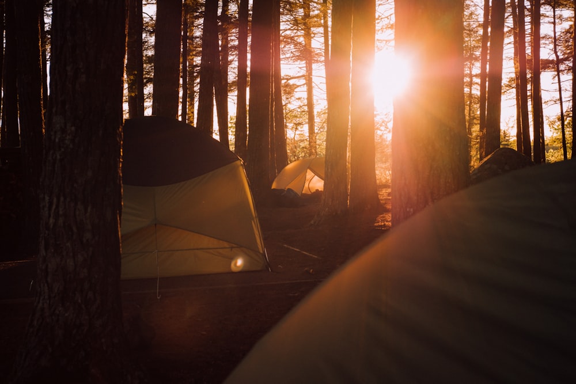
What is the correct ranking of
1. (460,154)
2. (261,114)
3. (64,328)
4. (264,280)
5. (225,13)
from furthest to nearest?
1. (225,13)
2. (261,114)
3. (264,280)
4. (460,154)
5. (64,328)

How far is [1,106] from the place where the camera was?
63.1 ft

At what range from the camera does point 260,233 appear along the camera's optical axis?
6988mm

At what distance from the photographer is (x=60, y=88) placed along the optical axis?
10.9 feet

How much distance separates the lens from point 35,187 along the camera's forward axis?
28.0ft

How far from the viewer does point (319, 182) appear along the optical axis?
742 inches

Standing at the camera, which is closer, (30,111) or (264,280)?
(264,280)

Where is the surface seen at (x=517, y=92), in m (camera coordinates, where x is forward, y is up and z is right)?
(22.55, 4.58, 10.55)

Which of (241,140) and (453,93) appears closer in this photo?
(453,93)

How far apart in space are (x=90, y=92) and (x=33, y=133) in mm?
5931

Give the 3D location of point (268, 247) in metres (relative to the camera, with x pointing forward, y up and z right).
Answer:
(8.92, -1.02, -0.35)

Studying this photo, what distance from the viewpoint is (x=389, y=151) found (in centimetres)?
2991

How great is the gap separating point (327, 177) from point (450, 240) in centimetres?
860

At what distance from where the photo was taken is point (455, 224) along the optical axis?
7.25 ft

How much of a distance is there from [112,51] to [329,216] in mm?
7690

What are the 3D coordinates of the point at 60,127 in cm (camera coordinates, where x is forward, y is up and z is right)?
(332, 44, -154)

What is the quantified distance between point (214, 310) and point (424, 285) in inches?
145

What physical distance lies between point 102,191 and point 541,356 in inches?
112

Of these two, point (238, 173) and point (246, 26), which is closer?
point (238, 173)

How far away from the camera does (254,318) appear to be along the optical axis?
16.6ft

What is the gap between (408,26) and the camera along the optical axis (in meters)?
4.83

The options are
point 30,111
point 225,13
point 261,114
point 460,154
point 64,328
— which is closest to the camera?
point 64,328

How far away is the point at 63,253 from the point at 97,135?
0.84 m
